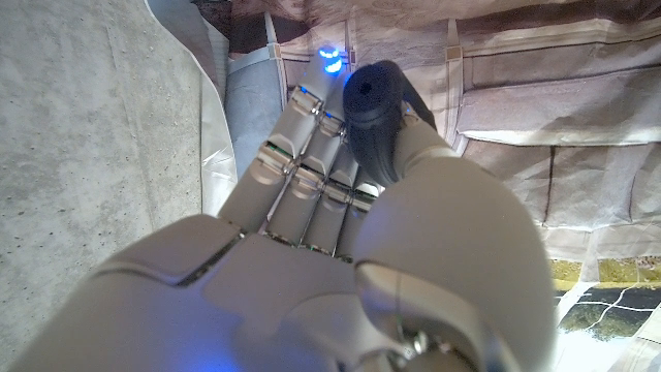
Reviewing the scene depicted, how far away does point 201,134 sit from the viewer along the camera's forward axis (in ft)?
1.777

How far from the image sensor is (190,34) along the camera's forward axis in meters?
0.440

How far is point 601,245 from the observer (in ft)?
1.502

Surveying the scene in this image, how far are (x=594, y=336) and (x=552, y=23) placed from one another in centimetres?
67.0

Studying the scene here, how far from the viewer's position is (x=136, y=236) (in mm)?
424

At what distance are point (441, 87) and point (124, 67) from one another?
1.743 ft

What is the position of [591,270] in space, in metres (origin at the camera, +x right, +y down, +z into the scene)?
(0.511, 0.140, 0.461)

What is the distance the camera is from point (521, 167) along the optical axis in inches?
18.40

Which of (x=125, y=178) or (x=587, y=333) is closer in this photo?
(x=125, y=178)

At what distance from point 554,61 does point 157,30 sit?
0.691 metres

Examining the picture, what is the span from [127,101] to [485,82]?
608 millimetres

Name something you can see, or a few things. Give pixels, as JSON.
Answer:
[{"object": "dark rounded air blower", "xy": [374, 114]}]

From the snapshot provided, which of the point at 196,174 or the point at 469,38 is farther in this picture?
the point at 196,174

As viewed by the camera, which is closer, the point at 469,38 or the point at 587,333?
the point at 469,38

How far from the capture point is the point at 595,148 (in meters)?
0.422

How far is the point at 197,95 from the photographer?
0.523 metres

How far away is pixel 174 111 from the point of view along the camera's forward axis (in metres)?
0.469

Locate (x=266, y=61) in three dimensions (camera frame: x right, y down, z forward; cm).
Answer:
(-14.0, -25.4, 48.0)
